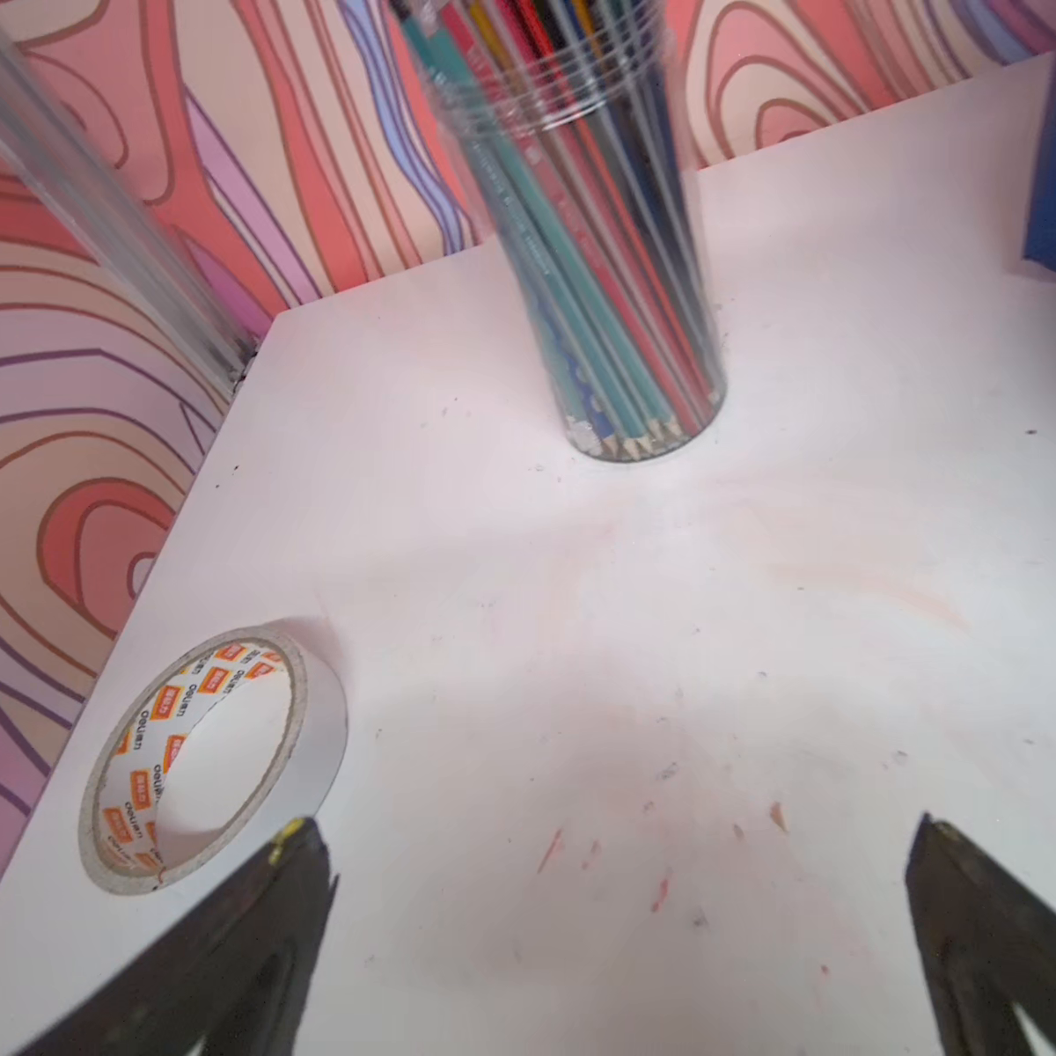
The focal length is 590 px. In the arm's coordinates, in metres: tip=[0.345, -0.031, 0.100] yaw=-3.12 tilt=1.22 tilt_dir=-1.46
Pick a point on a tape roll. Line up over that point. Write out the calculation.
Tape roll: pixel (240, 672)
Where the gripper would land: (692, 952)
Error right in the picture ≈ -0.184 m
Error up in the picture ≈ 0.100 m
Picture right, in the arm's axes = (cos(yaw), sin(yaw)) = (cos(-3.12), sin(-3.12)) = (-1.000, -0.022)
Picture up, in the arm's axes = (-sin(yaw), cos(yaw)) = (0.022, -1.000)
Move = error right × picture right + error up × picture up = -0.184 × (-1.000, -0.022) + 0.100 × (0.022, -1.000) = (0.186, -0.096) m
Goal = tip + move = (0.345, -0.031) + (0.186, -0.096) = (0.531, -0.127) m
Length of the move = √(0.186² + (-0.096)²) = 0.209 m
Already lined up (within 0.02 m)? 0.209 ≥ 0.02, so no
